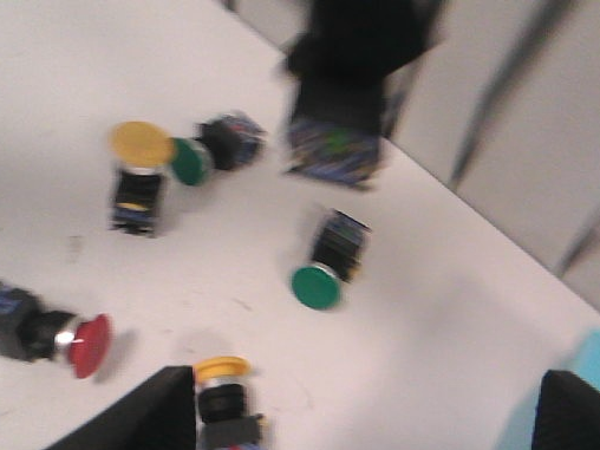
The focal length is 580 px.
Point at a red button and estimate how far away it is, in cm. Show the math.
Pixel: (90, 345)
Edges: (76, 377), (102, 315)
Size in pixels = sqrt((102 - 76)**2 + (377 - 315)**2) = 67 px
Actual size ~ 3.7 cm
Depth = focal length * actual size / size in pixels = 580 * 3.7 / 67 = 32.0 cm
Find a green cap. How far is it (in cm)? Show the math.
Pixel: (315, 284)
Edges: (292, 286), (339, 286)
Size in pixels = 339 - 292 = 47 px
Actual size ~ 3.6 cm
Depth = focal length * actual size / size in pixels = 580 * 3.6 / 47 = 44.4 cm
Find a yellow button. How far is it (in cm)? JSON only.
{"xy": [142, 144], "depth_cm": 37.6}
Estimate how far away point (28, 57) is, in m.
0.471
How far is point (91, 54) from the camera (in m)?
0.497
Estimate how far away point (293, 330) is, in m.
0.423
